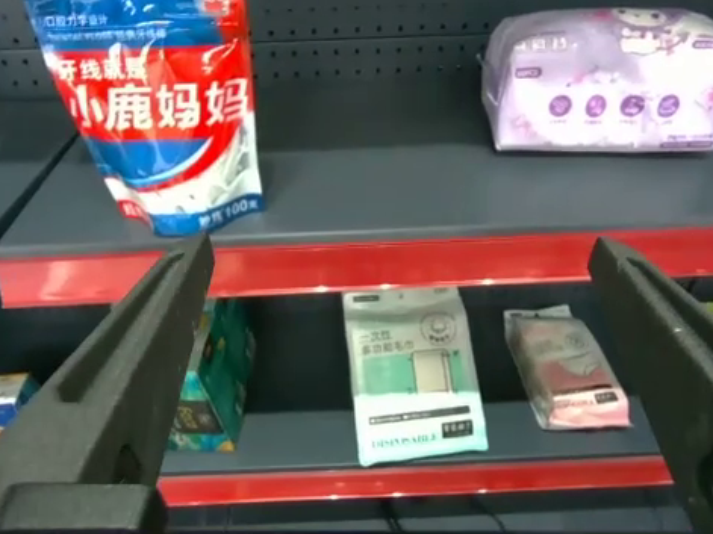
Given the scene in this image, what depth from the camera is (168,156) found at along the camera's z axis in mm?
366

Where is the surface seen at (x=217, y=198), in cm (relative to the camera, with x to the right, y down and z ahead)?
(-10.8, -5.3, 39.2)

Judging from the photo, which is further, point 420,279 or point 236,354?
point 236,354

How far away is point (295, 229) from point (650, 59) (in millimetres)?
323

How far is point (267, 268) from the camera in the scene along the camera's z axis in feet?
1.301

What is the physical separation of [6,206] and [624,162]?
54.9cm

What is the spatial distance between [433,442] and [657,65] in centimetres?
49.8

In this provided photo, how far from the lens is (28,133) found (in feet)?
1.775

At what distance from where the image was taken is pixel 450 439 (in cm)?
66.6

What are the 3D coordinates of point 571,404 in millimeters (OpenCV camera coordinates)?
(302, 194, 693)

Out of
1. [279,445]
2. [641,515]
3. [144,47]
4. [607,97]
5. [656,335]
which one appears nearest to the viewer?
[656,335]

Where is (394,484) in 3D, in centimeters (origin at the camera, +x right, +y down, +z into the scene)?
(5.2, 30.3, 68.8)

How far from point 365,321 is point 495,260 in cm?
36.4

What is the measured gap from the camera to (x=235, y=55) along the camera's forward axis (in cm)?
33.9

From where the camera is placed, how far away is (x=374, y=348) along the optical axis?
713 millimetres

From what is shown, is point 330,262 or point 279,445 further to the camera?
point 279,445

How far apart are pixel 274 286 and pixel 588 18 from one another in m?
0.347

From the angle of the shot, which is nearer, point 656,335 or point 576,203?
point 656,335

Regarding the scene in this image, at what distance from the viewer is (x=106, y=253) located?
401mm

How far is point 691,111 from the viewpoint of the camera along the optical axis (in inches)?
16.70

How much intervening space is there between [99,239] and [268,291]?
0.467ft

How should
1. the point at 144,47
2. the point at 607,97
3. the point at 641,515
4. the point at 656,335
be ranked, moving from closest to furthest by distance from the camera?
the point at 656,335
the point at 144,47
the point at 607,97
the point at 641,515

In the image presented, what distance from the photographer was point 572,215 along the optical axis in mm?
393
